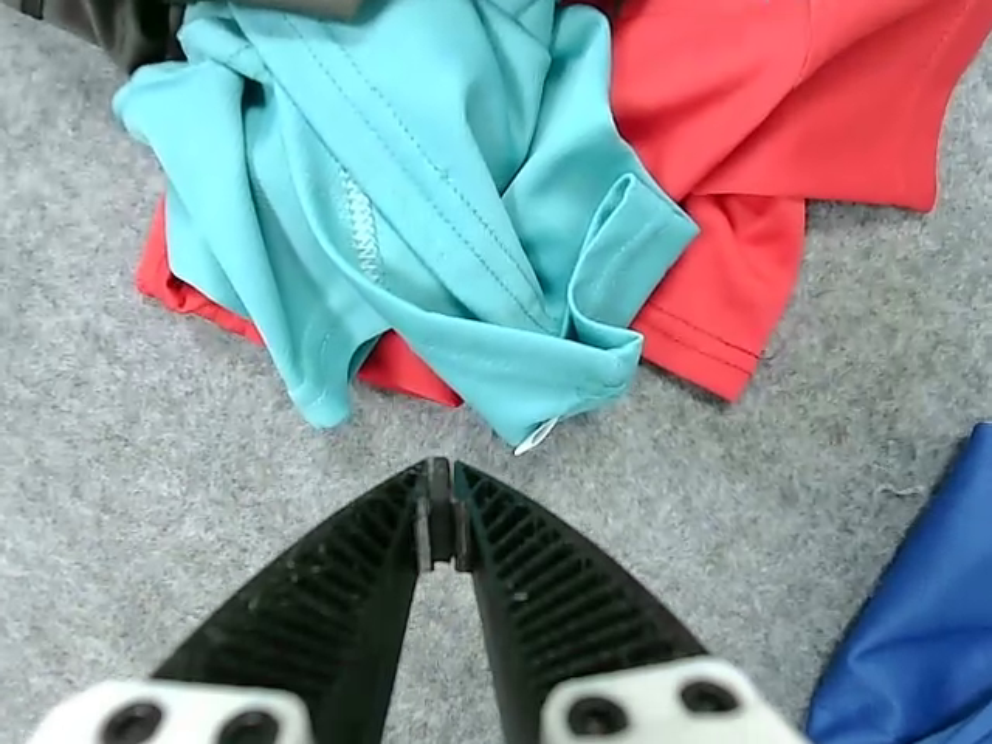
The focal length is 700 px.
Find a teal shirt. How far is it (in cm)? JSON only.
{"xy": [414, 169], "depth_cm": 17.4}
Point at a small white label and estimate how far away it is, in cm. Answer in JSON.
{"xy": [538, 434], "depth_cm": 20.8}
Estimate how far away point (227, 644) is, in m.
0.085
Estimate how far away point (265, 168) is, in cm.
17.6
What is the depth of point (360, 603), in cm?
9.4
